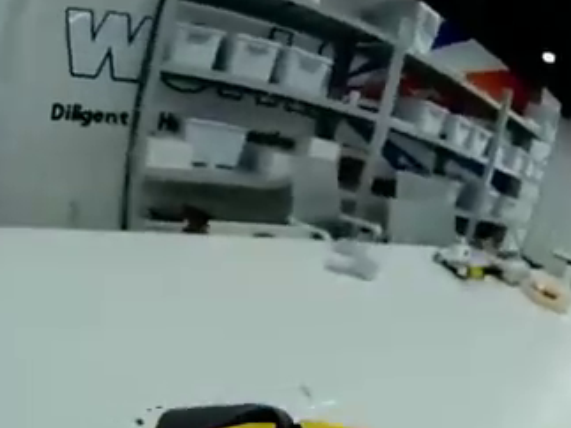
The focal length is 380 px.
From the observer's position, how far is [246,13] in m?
2.33

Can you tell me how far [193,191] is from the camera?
252.6 cm

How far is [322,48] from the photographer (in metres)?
2.75

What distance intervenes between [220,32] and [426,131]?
1.73m

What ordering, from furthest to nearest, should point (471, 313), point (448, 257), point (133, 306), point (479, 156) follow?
point (479, 156) → point (448, 257) → point (471, 313) → point (133, 306)

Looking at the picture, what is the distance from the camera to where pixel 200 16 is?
87.80 inches

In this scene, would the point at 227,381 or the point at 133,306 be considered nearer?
the point at 227,381

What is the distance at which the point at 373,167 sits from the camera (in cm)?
247.9

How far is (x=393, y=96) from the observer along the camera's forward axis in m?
2.37

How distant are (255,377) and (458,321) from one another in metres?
0.55

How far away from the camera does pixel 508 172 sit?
11.165 ft

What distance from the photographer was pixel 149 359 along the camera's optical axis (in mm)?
458

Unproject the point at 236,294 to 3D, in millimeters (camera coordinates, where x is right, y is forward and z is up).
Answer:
(-95, 704, -153)

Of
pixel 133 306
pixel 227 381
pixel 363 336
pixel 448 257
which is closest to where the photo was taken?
pixel 227 381

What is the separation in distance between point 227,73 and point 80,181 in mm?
1197

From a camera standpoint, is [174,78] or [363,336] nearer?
[363,336]

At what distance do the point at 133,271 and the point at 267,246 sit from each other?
1.322ft

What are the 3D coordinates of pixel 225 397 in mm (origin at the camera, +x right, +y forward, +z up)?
(-77, 427, -227)

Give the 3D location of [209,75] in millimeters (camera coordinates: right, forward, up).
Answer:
(-392, 1834, 724)

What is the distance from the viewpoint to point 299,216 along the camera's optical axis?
2.08 meters

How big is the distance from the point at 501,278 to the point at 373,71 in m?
2.30

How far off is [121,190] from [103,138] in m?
0.37

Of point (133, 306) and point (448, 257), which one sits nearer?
point (133, 306)
